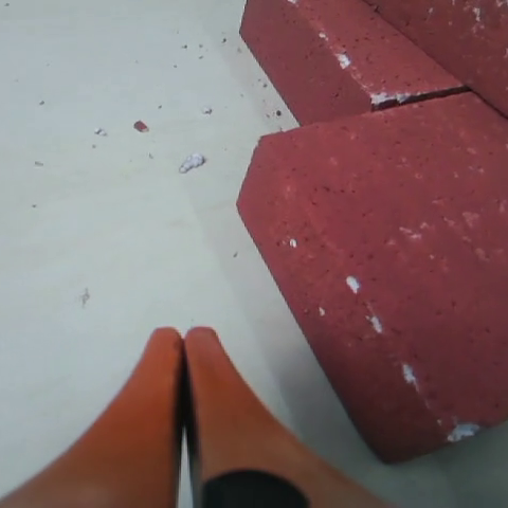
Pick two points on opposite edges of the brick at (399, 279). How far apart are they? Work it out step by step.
Actual size ≈ 12.7 cm
Edge pixels: (366, 114), (434, 449)
Size in the image = √((434 − 366)² + (449 − 114)²) = 342 px
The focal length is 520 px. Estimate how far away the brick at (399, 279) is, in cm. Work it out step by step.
Depth = focal length × actual size ÷ size in the image = 520 × 12.7 ÷ 342 = 19.3 cm
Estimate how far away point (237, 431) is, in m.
0.075
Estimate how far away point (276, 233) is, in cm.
20.6
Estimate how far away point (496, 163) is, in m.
0.207
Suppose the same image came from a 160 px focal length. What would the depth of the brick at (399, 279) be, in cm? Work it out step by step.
Depth = focal length × actual size ÷ size in the image = 160 × 12.7 ÷ 342 = 5.9 cm
